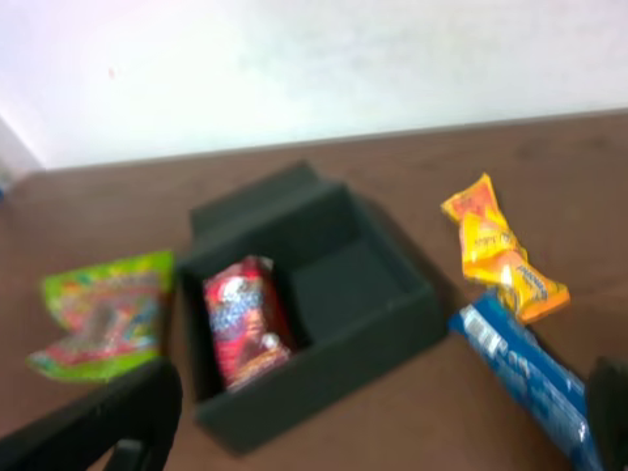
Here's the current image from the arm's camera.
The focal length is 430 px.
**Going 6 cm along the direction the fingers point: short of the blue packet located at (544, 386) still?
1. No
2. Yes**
2

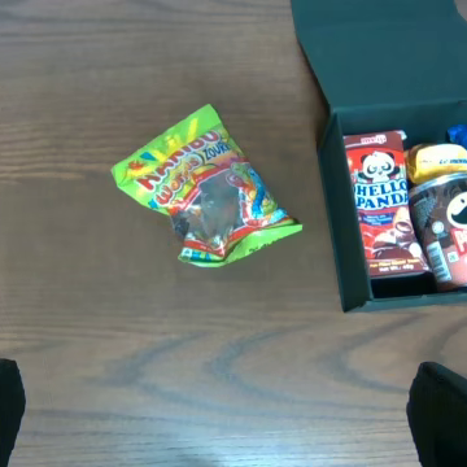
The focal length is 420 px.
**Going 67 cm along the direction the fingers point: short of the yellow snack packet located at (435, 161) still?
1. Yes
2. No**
2

